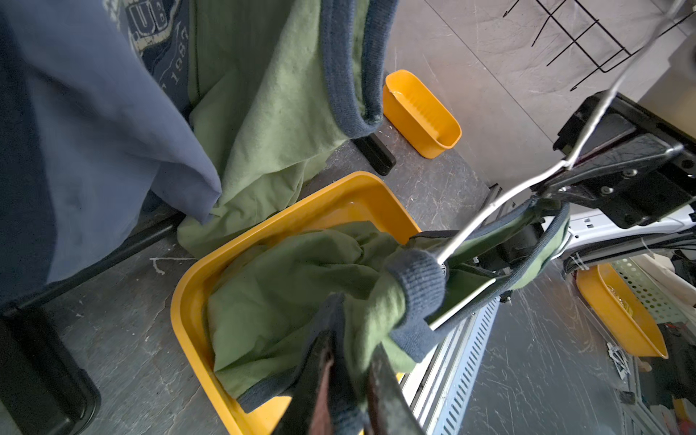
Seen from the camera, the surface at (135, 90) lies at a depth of 85 millimetres.
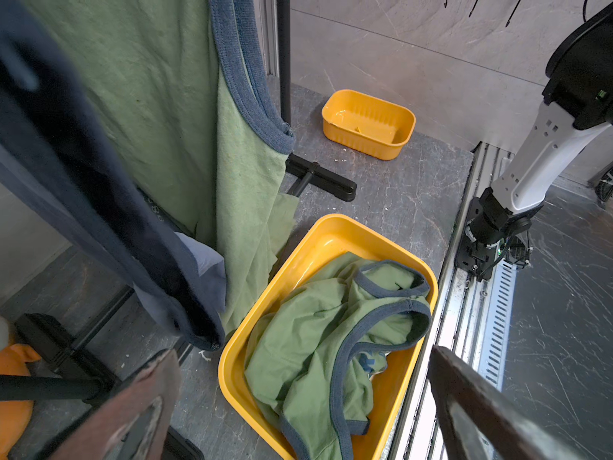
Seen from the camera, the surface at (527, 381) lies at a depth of 455 millimetres.
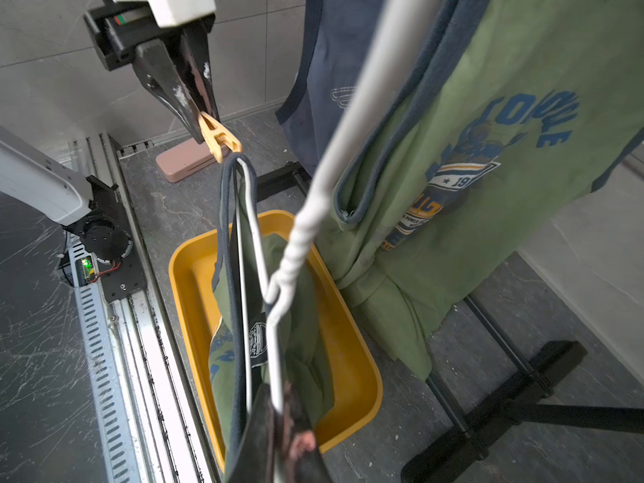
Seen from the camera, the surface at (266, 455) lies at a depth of 62 millimetres.
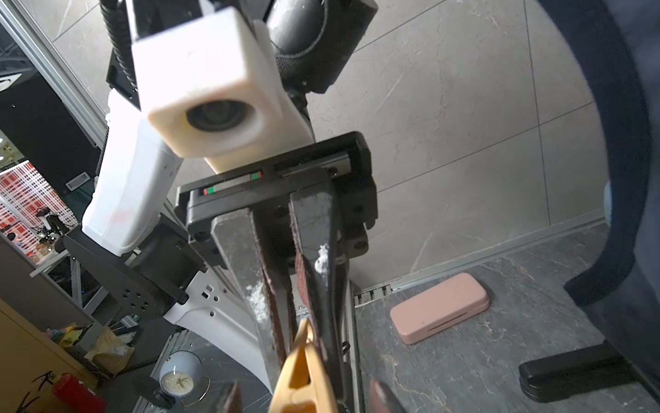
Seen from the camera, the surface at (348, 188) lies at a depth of 161 millimetres.
